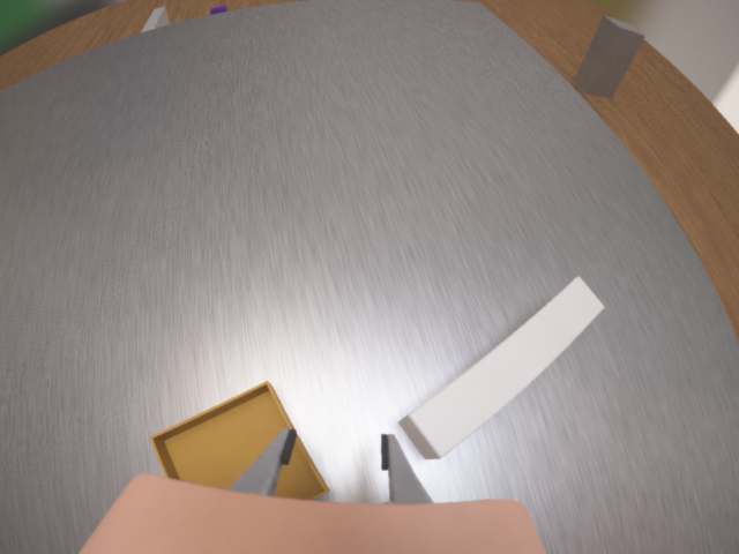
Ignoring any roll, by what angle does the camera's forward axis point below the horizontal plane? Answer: around 61°
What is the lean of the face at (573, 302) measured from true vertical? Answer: around 90°
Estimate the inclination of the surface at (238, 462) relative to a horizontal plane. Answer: around 0°
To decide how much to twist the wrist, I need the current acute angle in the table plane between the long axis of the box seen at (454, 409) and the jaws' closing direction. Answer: around 36°
